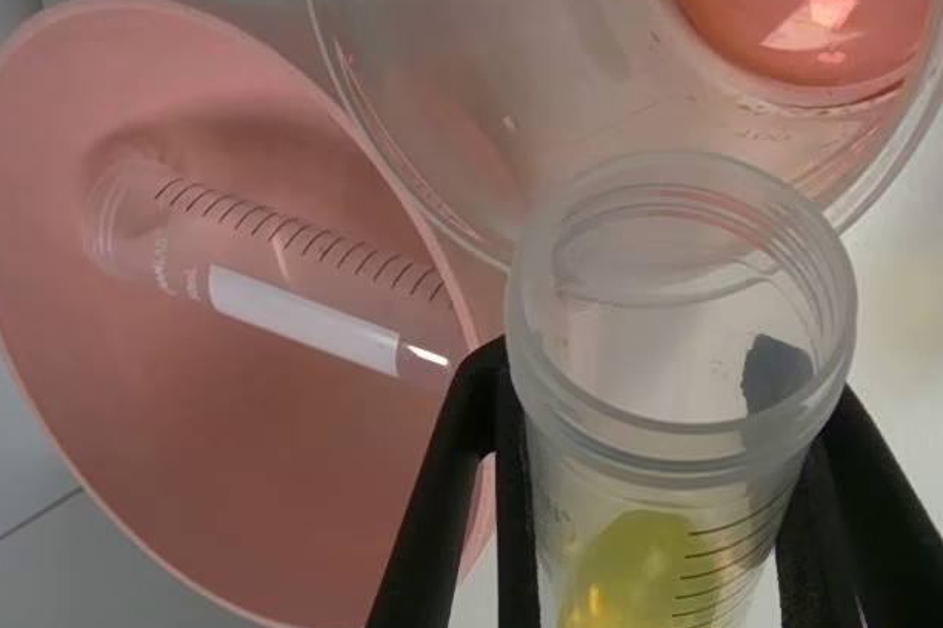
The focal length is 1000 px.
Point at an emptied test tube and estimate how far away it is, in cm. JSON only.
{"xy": [242, 259], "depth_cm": 23.8}
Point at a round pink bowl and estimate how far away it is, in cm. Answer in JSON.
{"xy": [236, 439], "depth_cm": 28.4}
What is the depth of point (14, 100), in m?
0.217
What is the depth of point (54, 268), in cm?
25.7
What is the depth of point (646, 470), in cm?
9.8
